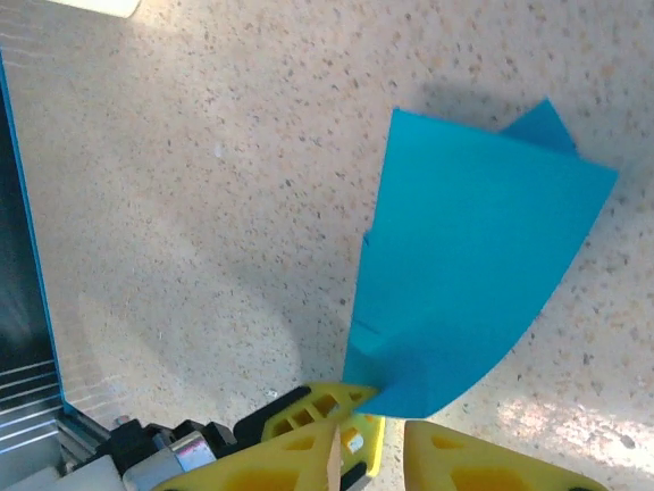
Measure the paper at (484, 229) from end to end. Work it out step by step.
Physical size ~ 12.1 cm
Opposite edges: (444, 405), (508, 129)
Size in pixels = sqrt((508 - 444)**2 + (405 - 129)**2) = 283 px
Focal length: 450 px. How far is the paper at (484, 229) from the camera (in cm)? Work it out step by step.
Distance from the camera = focal length * physical size / size in pixels = 450 * 12.1 / 283 = 19.2 cm
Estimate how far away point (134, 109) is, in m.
0.36
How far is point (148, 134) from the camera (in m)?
0.35
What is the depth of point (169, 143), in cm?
33.0
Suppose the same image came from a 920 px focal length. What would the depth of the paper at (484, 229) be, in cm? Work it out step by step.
Distance from the camera = focal length * physical size / size in pixels = 920 * 12.1 / 283 = 39.3 cm
